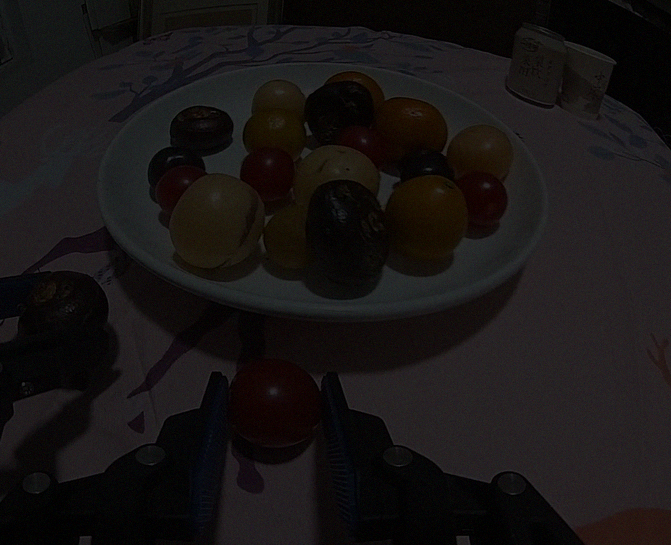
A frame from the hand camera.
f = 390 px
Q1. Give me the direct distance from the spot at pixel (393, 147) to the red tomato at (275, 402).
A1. 163 mm

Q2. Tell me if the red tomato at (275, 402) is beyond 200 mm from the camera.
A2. nope

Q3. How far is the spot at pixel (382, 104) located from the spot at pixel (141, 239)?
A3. 160 mm

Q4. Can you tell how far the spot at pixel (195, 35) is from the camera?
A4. 522 mm

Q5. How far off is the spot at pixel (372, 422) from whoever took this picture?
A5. 98 mm

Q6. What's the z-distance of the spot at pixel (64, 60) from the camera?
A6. 1009 mm

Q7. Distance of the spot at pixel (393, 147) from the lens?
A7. 215 mm

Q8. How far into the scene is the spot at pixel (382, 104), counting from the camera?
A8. 221 mm

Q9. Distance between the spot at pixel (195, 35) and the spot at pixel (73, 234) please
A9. 504 mm

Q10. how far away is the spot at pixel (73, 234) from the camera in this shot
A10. 190 mm

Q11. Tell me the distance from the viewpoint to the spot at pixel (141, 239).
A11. 155 mm

